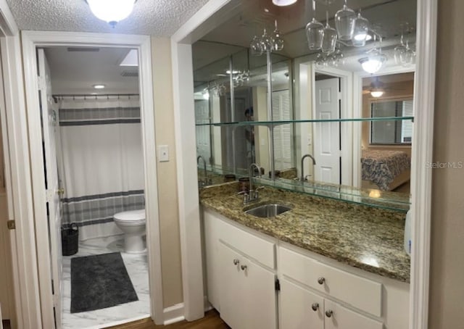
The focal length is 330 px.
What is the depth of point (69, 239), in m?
3.95
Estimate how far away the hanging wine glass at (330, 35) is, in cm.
205.1
